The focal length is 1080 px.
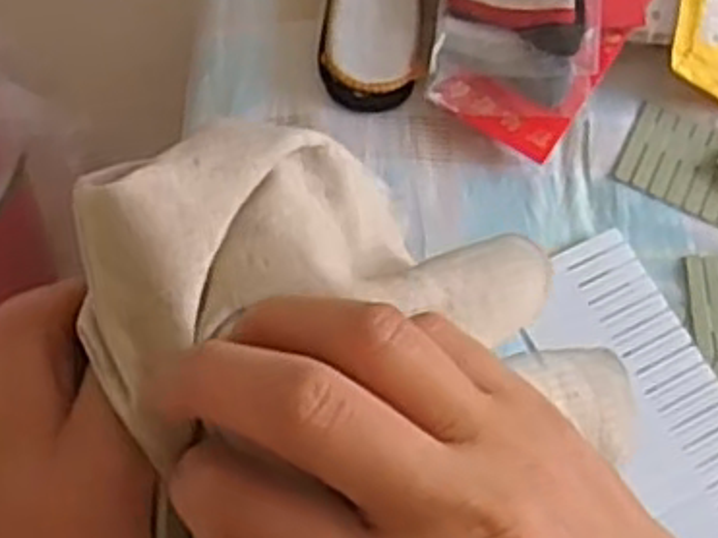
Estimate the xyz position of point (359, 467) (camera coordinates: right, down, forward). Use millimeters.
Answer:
(0, 37, 203)

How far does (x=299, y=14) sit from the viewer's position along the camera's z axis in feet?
2.416

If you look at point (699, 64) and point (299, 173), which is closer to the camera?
point (299, 173)

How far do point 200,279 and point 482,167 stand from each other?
47.9cm

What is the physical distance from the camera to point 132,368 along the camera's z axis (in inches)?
9.72

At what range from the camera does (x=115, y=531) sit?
24.7cm

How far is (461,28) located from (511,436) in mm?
516

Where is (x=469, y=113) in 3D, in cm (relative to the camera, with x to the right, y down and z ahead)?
(7.3, -10.2, 70.1)

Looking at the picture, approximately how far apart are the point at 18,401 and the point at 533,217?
0.481m

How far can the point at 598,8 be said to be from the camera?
69.1 cm

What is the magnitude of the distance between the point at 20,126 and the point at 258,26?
310 millimetres

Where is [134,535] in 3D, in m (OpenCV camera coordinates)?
(-0.051, 0.060, 0.248)

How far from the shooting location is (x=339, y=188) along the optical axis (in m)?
0.288

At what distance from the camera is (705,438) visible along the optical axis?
64.2 cm

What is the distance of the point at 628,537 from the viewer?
23.2cm

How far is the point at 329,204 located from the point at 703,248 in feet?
1.541

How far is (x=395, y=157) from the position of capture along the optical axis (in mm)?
706

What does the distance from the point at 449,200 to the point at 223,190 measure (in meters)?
0.457

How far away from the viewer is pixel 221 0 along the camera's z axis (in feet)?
2.492
